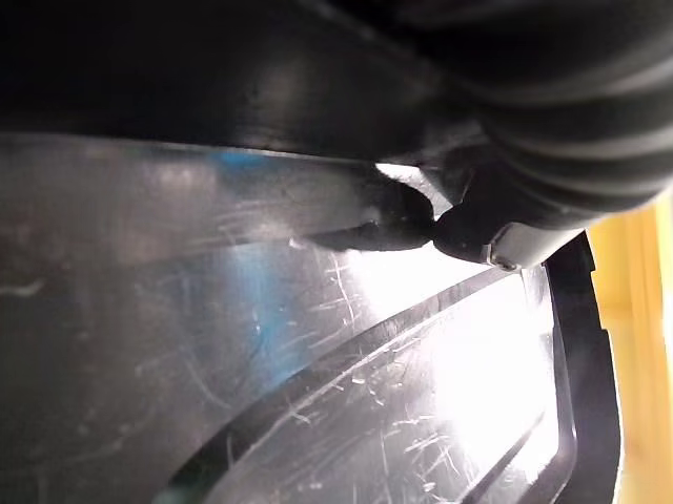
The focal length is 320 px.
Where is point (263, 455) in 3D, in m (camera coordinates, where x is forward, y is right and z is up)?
(0.084, -0.022, -0.052)

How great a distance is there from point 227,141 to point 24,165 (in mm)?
41

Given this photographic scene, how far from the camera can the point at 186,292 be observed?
79 mm

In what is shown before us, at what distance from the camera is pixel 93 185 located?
6.9cm

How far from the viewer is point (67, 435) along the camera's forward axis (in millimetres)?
64

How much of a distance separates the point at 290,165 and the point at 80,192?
5.1 centimetres

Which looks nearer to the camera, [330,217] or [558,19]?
[558,19]

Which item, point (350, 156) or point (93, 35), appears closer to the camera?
point (93, 35)

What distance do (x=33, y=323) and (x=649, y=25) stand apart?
103mm

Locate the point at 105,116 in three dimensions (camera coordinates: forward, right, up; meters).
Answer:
(0.062, -0.047, 0.029)

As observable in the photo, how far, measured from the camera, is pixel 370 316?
10.2cm

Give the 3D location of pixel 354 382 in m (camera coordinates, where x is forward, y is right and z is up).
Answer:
(0.100, 0.003, -0.038)

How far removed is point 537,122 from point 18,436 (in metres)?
0.11

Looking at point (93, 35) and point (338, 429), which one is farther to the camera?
point (338, 429)

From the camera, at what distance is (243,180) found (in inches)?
3.44

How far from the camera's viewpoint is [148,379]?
2.90 inches

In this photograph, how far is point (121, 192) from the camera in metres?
0.07

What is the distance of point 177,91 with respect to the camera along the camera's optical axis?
5.9 centimetres

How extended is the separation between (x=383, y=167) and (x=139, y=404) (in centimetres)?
9.4

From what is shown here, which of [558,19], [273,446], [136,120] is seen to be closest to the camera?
[558,19]

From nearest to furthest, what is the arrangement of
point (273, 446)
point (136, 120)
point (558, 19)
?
point (558, 19) → point (136, 120) → point (273, 446)

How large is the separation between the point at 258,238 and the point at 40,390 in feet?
0.18

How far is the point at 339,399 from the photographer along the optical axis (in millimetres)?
98
